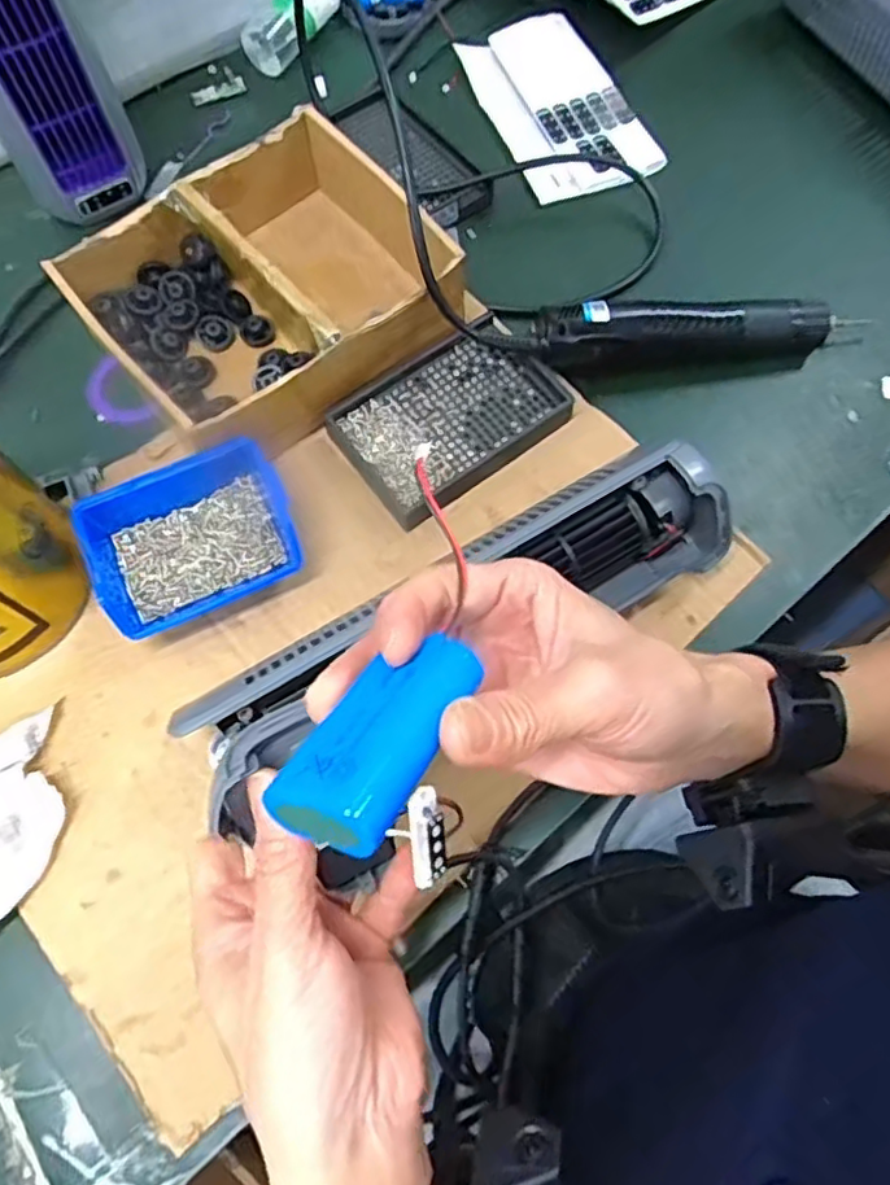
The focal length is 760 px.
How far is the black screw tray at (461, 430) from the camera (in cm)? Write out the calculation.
Opposite edges: (369, 487), (545, 367)
True span parallel to the image plane ≈ 13.7 cm
Span in pixels = √((545 - 369)² + (487 - 367)²) = 213 px
Distance = focal length · true span / span in pixels = 760 · 13.7 / 213 = 48.9 cm
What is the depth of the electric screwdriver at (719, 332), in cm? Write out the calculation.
Opposite edges: (532, 329), (864, 325)
True span parallel to the image plane ≈ 22.1 cm
Span in pixels = √((864 - 532)² + (329 - 325)²) = 332 px
Distance = focal length · true span / span in pixels = 760 · 22.1 / 332 = 50.6 cm
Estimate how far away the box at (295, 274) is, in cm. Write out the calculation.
Opposite edges: (120, 366), (403, 196)
True span parallel to the image plane ≈ 21.4 cm
Span in pixels = √((403 - 120)² + (366 - 196)²) = 330 px
Distance = focal length · true span / span in pixels = 760 · 21.4 / 330 = 49.3 cm
